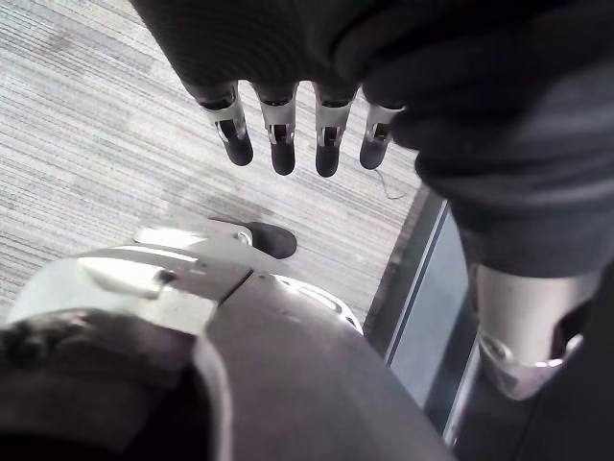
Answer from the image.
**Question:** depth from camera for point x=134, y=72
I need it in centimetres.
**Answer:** Around 49.0 centimetres

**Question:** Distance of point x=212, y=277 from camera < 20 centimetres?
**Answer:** Yes

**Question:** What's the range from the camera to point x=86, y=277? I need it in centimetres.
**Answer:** Around 10.4 centimetres

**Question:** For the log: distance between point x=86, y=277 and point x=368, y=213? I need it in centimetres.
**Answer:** Around 51.8 centimetres

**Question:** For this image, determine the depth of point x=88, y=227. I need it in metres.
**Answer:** Around 0.492 metres

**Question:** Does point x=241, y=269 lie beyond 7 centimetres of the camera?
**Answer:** Yes

